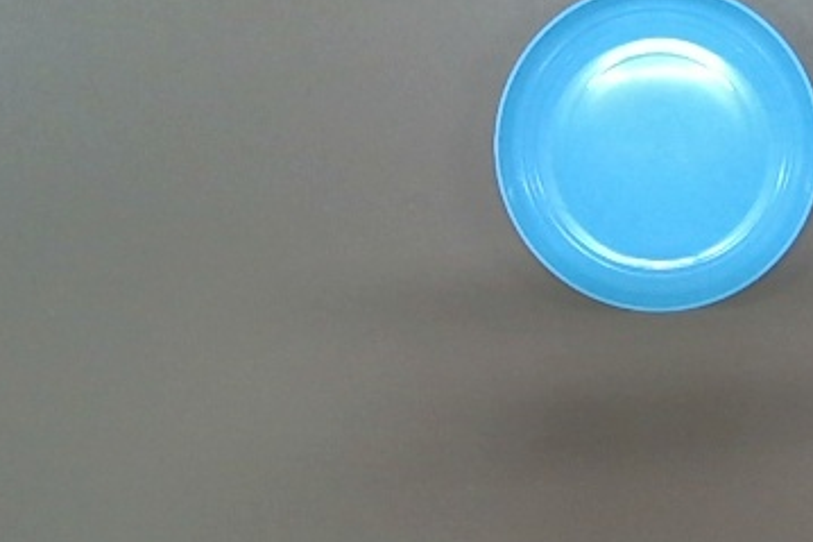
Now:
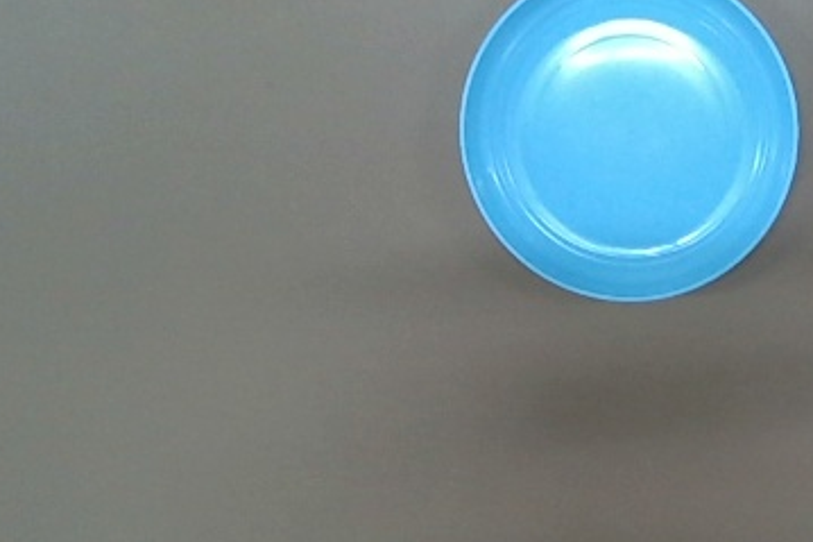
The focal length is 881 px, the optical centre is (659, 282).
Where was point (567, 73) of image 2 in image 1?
[599, 89]
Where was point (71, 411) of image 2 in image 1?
[99, 405]
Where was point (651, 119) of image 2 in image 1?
[679, 135]
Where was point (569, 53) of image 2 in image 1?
[602, 69]
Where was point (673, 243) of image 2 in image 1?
[698, 256]
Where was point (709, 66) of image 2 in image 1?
[738, 86]
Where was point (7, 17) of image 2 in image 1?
[59, 18]
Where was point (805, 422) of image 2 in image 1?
out of view
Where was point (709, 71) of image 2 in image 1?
[738, 91]
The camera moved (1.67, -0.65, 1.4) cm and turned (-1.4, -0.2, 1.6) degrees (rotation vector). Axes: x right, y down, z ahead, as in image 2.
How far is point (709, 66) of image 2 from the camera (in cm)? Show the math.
In image 1: (738, 86)
Lens distortion: small
Without the rotation = (738, 86) rotated by (1.4, 0.2, -1.6) degrees = (736, 61)
Parallax in x = 736 - 709 = 27 px
Pixels from centre = 736 - 659 = 77 px
Depth = (focal length * move right - pixels from centre * move ahead) / parallax = (881 * 1.67 - 77 * 1.4) / 27 = (1471.27 - 107.8) / 27 = 1363.47 / 27 = 50.5 cm
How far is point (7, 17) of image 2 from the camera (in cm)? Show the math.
In image 1: (59, 18)
Lens distortion: small
Without the rotation = (59, 18) rotated by (1.4, 0.2, -1.6) degrees = (52, 12)
Parallax in x = 52 - 7 = 45 px
Pixels from centre = 52 - 659 = -607 px
Depth = (focal length * move right - pixels from centre * move ahead) / parallax = (881 * 1.67 - (-607) * 1.4) / 45 = (1471.27 - (-849.8)) / 45 = 2321.07 / 45 = 51.6 cm
